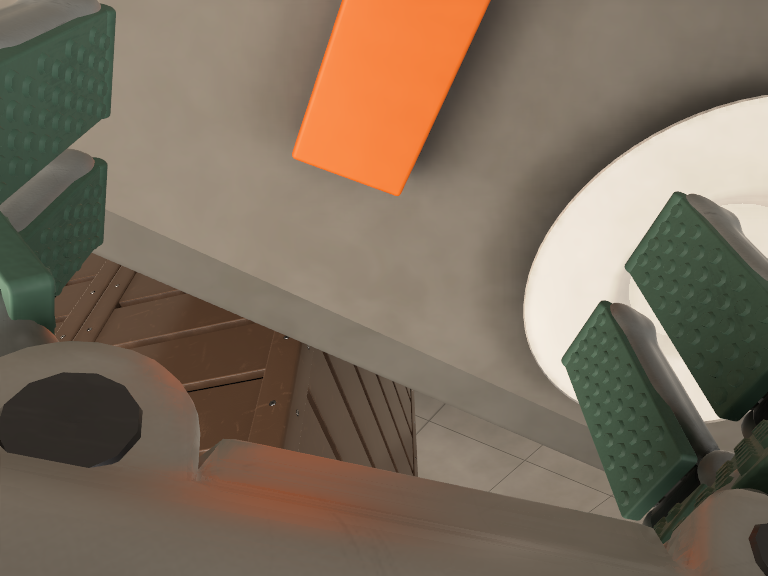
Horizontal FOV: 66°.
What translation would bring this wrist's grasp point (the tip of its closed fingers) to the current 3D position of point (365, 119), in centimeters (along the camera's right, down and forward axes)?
(-0.7, -5.2, 11.2)

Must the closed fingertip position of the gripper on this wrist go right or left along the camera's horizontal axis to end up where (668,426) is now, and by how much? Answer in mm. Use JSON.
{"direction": "right", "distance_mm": 53}

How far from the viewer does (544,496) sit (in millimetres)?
1761

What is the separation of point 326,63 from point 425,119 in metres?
0.04

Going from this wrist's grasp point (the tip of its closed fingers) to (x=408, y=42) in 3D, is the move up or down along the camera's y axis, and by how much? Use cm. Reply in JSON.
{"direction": "up", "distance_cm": 7.6}

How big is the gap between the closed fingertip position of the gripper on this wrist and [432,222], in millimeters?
173

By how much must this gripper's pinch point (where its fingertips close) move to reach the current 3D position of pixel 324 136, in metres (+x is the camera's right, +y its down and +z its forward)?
(-0.024, -0.047, 0.117)

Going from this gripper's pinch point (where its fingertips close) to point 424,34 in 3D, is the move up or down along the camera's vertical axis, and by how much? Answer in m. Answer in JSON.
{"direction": "up", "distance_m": 0.079}

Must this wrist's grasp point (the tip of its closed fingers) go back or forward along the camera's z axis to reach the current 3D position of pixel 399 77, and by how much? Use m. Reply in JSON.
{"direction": "forward", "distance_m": 0.102}

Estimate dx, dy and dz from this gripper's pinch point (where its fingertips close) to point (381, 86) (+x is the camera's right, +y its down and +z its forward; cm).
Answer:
(0.0, -6.3, 10.4)

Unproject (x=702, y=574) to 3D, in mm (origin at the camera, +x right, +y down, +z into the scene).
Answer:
(24, 22, 45)

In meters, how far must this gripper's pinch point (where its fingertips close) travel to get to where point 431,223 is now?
0.17

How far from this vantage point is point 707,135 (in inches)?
9.93

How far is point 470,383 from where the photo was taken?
1.196 ft

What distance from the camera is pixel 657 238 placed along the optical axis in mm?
126

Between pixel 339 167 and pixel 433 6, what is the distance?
73mm

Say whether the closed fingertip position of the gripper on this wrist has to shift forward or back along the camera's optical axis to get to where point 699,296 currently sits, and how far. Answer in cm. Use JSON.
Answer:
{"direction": "back", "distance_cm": 1.9}

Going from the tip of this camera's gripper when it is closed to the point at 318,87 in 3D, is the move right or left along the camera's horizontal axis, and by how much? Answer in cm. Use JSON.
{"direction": "left", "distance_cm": 2.5}

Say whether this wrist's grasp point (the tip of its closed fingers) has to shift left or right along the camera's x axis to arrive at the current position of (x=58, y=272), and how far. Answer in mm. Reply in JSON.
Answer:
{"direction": "left", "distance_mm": 59}

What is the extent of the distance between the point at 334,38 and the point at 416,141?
5.1 centimetres
